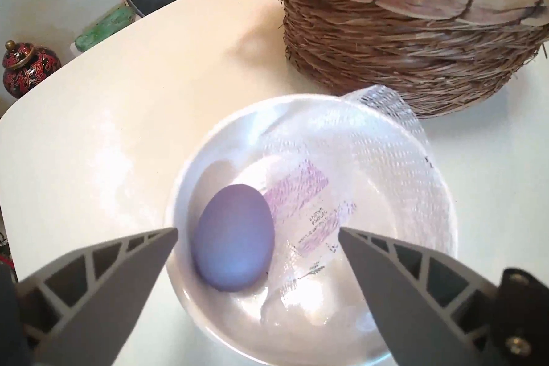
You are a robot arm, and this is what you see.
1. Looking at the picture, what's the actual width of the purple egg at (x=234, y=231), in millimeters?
40 mm
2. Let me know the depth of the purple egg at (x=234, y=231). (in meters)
0.142 m
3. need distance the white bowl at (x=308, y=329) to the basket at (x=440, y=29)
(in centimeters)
16.0 cm
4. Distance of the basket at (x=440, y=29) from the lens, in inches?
5.7 in
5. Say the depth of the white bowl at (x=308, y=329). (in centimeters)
13.0 cm
